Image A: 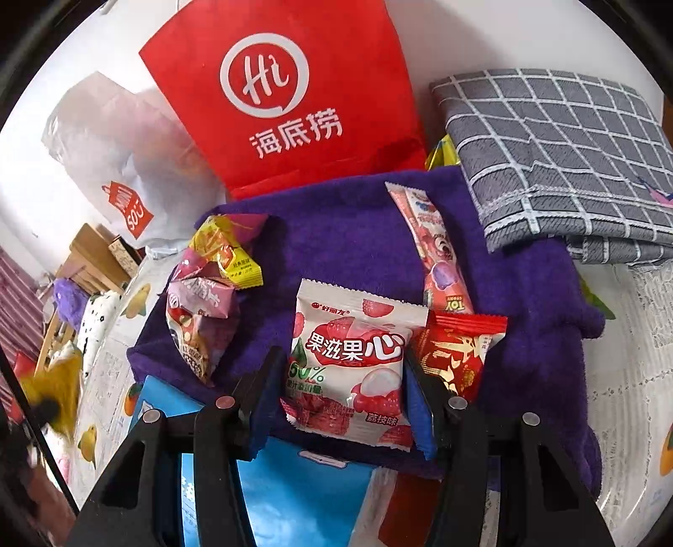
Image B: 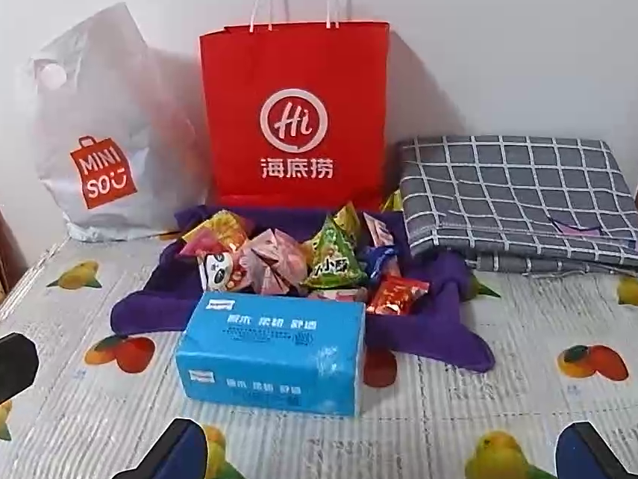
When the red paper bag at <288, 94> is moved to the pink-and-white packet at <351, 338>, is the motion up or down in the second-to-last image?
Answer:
down
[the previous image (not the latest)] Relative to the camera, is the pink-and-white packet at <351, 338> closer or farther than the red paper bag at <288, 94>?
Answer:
closer
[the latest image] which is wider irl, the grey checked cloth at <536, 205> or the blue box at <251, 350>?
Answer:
the grey checked cloth
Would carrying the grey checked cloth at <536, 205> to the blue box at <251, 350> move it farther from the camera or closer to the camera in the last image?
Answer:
closer
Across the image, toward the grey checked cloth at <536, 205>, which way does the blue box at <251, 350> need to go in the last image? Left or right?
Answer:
right
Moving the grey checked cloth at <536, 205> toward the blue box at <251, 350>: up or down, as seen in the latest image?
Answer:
down
